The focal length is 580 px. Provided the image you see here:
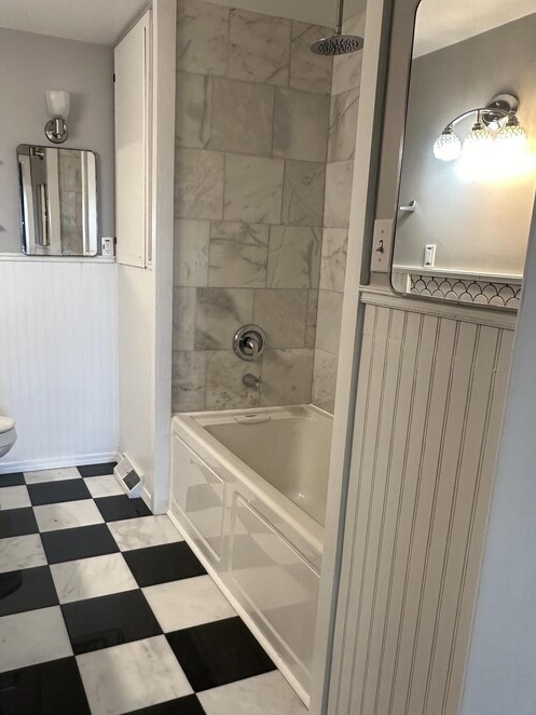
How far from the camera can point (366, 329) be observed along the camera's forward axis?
146 cm

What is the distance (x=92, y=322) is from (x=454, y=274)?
2605mm

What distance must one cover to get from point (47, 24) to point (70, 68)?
0.26 m

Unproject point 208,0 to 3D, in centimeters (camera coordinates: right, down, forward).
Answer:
(-26, -156, 261)

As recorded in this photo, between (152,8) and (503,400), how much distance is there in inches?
93.0

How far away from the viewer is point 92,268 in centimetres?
339

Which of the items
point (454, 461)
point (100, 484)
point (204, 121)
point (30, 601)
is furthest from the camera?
point (100, 484)

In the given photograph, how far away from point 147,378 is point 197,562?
0.95 m

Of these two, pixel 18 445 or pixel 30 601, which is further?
pixel 18 445

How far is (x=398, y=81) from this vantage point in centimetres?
136

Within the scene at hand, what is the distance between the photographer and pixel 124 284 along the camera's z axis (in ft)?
10.9

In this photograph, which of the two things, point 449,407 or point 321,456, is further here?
point 321,456

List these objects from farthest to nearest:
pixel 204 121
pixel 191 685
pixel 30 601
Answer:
1. pixel 204 121
2. pixel 30 601
3. pixel 191 685

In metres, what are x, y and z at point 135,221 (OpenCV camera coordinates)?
(-0.69, -0.70, 2.99)

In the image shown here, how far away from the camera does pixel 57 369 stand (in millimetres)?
3387

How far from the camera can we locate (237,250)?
2.85 m

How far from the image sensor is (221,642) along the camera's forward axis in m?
2.02

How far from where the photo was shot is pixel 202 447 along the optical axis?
8.25 ft

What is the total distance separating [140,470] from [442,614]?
88.4 inches

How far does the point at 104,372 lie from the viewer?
3.51 m

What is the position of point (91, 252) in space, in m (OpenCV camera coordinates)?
(-1.03, -0.61, 3.36)

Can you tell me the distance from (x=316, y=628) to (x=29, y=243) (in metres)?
2.57

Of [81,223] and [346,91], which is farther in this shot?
[81,223]
